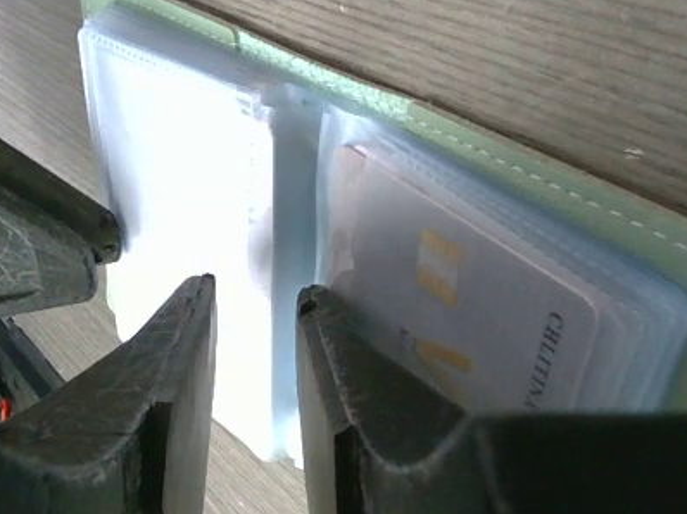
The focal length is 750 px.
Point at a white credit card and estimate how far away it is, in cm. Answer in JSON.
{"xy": [473, 307], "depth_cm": 11.3}
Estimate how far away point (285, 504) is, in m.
0.208
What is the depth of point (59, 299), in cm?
16.5
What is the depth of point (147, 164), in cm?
17.0
